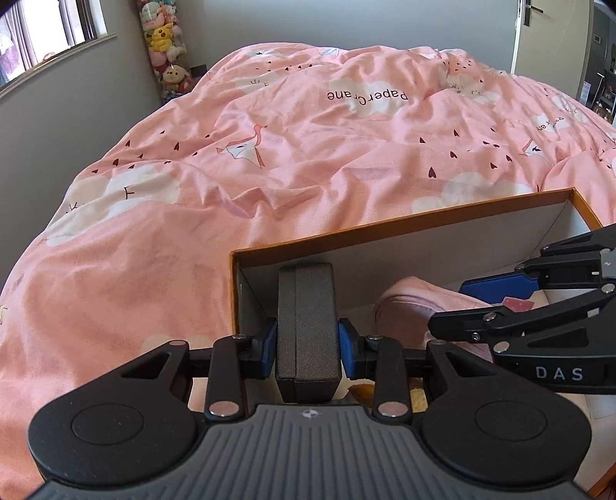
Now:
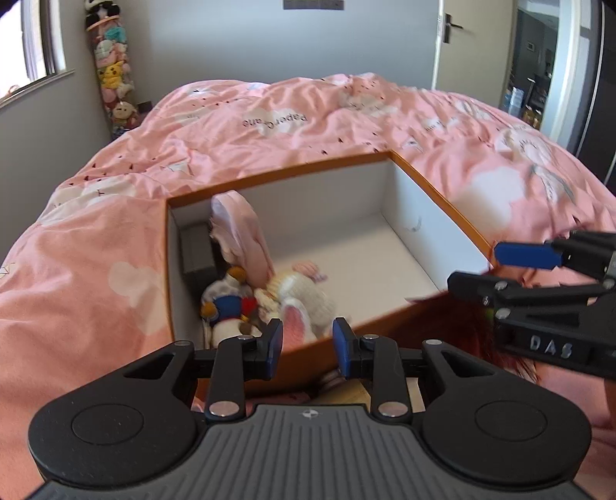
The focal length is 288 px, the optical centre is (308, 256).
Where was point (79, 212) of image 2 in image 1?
[93, 230]
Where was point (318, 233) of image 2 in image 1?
[456, 289]
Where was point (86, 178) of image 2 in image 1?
[115, 162]
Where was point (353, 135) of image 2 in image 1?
[468, 128]
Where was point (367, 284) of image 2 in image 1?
hidden
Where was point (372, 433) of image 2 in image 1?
on the gripper
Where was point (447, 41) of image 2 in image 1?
[527, 24]
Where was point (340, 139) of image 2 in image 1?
[455, 132]
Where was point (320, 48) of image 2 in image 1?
[394, 17]
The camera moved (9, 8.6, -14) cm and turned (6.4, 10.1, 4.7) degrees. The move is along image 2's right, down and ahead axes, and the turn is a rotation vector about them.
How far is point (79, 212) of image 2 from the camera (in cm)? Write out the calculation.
Same point in image 1: (93, 230)
Lens distortion: too large to triangulate
Estimated depth ≈ 33.3 cm
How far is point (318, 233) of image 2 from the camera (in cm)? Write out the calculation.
Same point in image 1: (456, 289)
Lens distortion: too large to triangulate
Estimated depth ≈ 41.6 cm
